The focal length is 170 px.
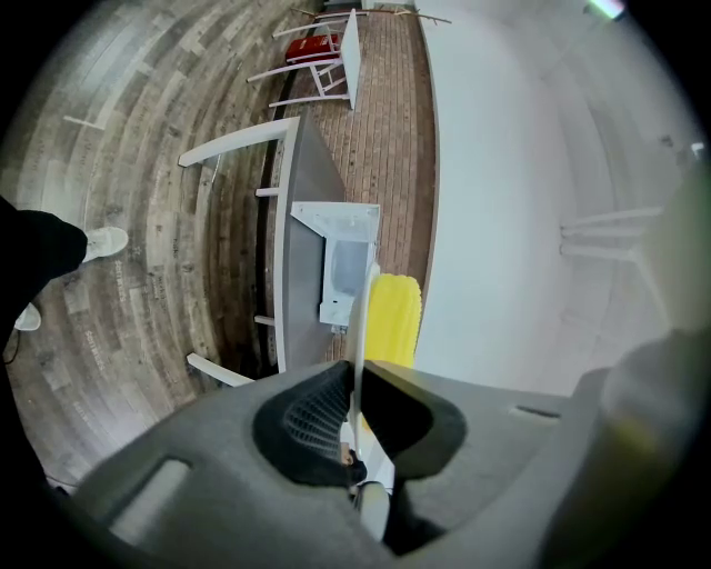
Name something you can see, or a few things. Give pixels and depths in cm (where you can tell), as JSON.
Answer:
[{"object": "corn", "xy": [393, 321], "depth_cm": 13.5}, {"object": "plate", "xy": [359, 317]}]

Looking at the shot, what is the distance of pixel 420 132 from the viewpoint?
104.1cm

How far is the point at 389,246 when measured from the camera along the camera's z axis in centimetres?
121.4

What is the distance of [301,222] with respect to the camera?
0.52 meters

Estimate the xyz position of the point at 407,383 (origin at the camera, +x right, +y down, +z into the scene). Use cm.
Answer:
(2.5, 5.0, 7.3)

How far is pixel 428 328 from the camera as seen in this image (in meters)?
1.17

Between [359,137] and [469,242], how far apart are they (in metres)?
1.17

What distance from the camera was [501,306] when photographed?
1081 mm

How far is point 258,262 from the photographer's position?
1.30 m

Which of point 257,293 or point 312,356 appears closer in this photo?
point 312,356

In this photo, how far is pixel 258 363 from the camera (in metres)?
1.29

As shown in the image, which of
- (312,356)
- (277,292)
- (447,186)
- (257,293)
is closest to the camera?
(277,292)

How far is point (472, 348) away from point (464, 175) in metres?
1.34

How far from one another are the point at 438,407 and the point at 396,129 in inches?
64.94

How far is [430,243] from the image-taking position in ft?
3.71

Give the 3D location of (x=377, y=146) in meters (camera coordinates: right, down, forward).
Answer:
(0.163, -1.062, 1.095)

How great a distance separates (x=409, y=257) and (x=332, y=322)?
764 millimetres

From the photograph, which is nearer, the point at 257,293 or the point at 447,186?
the point at 447,186
